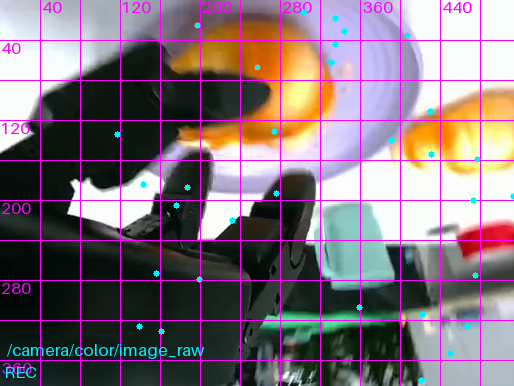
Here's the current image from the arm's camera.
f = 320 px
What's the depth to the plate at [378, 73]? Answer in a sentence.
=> Relative to the camera, the plate at [378, 73] sits at a depth of 19.4 centimeters.
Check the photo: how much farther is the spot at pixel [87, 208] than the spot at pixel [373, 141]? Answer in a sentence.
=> The depth gap between the spot at pixel [373, 141] and the farther spot at pixel [87, 208] is 10.0 centimeters.
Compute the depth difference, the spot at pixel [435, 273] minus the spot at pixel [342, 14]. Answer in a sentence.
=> Depth-wise, the spot at pixel [435, 273] exceeds the spot at pixel [342, 14] by 163.0 centimeters.
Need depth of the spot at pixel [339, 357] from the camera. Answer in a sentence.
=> The distance between the lens and the spot at pixel [339, 357] is 376.0 centimeters.
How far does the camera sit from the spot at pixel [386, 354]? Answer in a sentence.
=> The range from the camera to the spot at pixel [386, 354] is 359.1 centimeters.
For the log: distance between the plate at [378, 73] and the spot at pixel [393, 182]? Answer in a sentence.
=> Taking depth into account, the plate at [378, 73] and the spot at pixel [393, 182] are 18.9 centimeters apart.
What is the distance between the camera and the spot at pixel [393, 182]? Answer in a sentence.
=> In camera coordinates, the spot at pixel [393, 182] has a depth of 35.5 centimeters.
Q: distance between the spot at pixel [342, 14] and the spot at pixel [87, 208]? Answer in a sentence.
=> As the crow flies, the spot at pixel [342, 14] to the spot at pixel [87, 208] is 31.0 centimeters.
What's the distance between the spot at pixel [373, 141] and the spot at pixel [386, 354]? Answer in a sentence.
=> As the crow flies, the spot at pixel [373, 141] to the spot at pixel [386, 354] is 408.4 centimeters.
